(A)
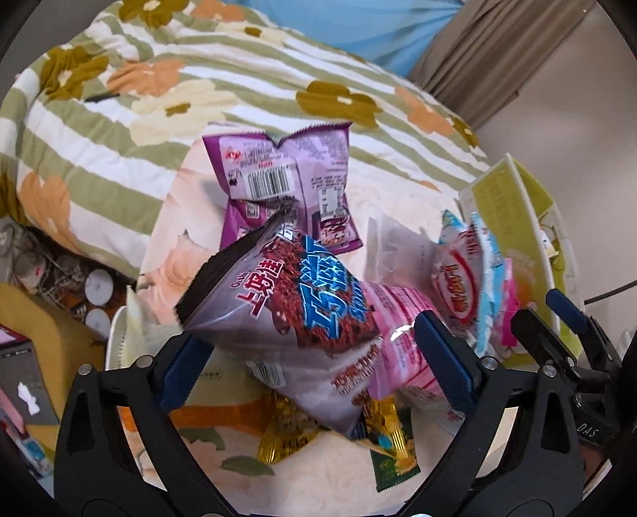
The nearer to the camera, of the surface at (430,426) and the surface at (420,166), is the surface at (430,426).
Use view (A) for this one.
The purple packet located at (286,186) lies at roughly 17 cm from the camera.
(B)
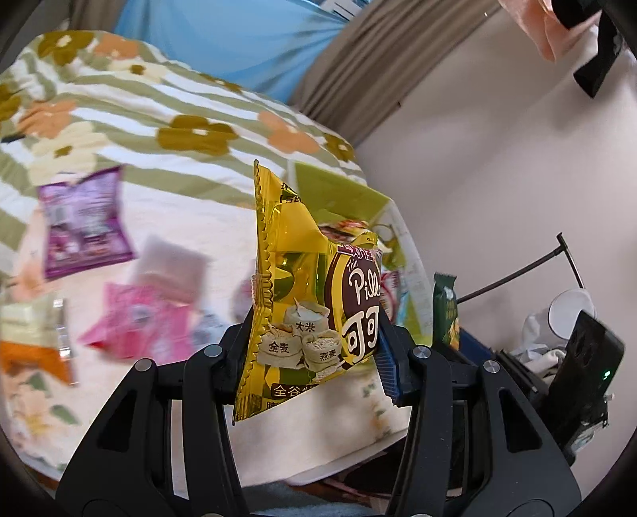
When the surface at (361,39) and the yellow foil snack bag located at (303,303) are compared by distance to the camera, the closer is the yellow foil snack bag located at (303,303).
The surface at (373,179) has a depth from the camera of 137 cm.
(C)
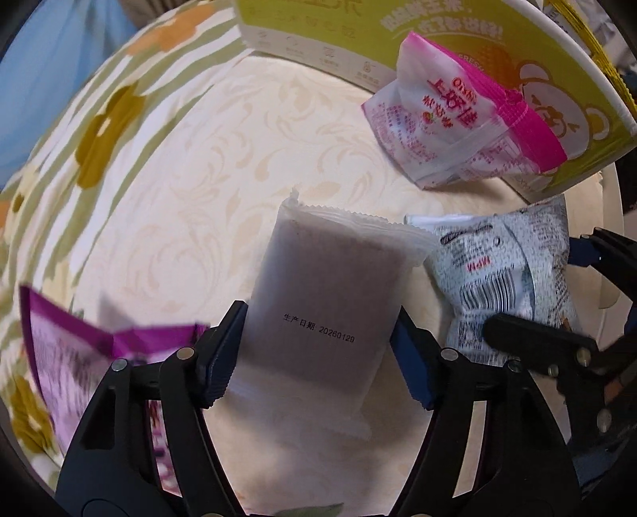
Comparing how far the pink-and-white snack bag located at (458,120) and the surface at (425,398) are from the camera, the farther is the pink-and-white snack bag located at (458,120).
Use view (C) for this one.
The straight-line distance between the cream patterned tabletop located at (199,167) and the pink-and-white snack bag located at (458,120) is 16 cm.
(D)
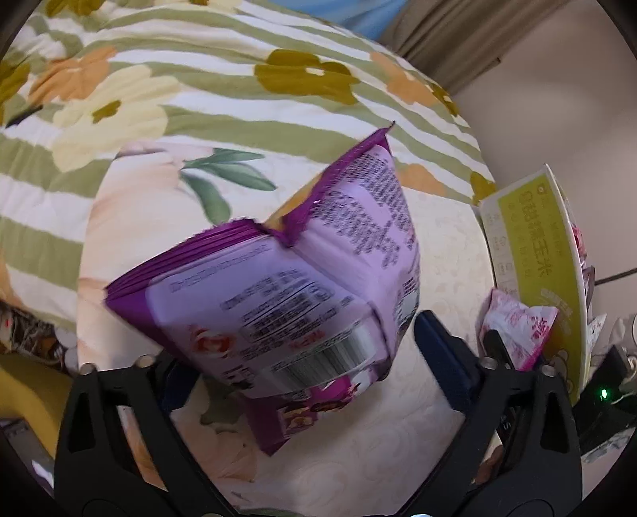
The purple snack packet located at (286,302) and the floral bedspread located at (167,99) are 47 cm apart.
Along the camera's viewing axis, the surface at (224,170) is 15 cm out.
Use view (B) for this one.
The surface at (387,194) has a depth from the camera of 126 cm.
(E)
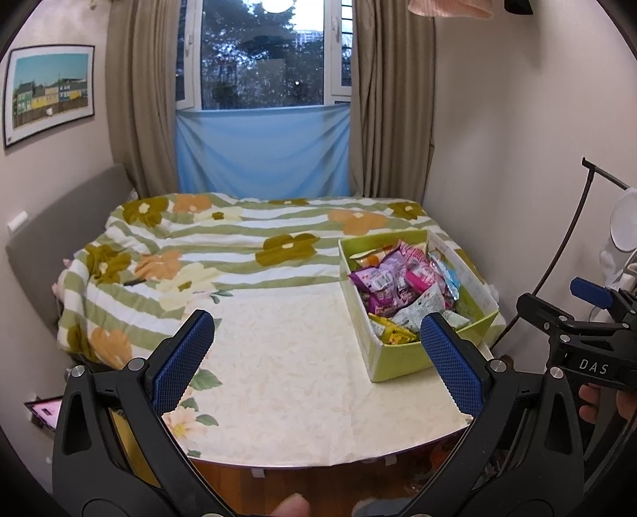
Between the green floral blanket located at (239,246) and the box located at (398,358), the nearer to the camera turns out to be the box.
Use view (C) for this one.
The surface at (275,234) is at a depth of 11 cm.
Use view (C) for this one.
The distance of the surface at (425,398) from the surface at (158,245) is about 17 cm.
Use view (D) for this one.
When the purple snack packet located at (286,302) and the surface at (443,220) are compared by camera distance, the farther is the surface at (443,220).
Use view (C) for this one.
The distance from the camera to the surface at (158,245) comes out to 14 cm.
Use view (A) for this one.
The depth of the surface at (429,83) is 106 cm.
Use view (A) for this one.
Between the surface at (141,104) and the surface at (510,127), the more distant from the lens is the surface at (510,127).
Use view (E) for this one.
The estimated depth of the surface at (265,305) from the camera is 56 cm.
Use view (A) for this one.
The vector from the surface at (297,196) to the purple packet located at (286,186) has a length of 1 cm.
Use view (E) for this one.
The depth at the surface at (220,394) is 36 cm.
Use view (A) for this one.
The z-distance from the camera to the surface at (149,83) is 45 cm.
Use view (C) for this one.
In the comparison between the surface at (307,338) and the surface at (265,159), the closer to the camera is the surface at (307,338).
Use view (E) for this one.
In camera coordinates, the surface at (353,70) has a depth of 119 cm.
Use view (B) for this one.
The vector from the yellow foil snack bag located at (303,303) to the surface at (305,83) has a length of 146 cm.
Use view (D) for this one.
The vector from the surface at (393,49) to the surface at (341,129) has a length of 96 cm.
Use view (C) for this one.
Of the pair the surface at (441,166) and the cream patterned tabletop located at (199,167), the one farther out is the cream patterned tabletop located at (199,167).
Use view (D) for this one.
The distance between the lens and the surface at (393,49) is 92 cm.
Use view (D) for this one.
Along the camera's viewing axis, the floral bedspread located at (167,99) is 33 cm out.
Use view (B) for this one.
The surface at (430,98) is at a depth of 110 cm.
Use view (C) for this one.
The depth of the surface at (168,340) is 11 cm.
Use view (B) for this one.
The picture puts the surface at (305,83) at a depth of 119 cm.
